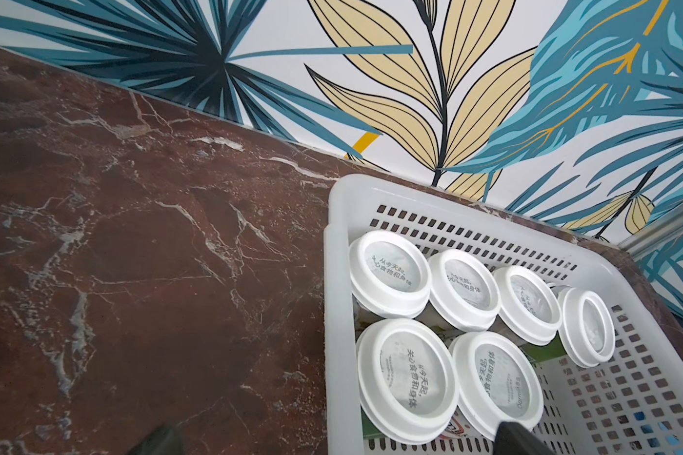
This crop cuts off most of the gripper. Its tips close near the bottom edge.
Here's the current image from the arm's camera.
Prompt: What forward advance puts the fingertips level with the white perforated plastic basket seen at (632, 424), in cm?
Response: Around 14.5 cm

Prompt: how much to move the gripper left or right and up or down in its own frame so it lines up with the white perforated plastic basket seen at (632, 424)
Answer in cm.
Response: Right by 28.1 cm / down by 19.0 cm

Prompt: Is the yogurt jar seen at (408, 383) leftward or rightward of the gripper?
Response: Right

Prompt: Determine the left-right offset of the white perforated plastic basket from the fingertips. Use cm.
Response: Right by 28.1 cm

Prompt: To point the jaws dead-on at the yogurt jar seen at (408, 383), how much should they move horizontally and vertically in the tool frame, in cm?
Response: Right by 4.5 cm / down by 7.8 cm

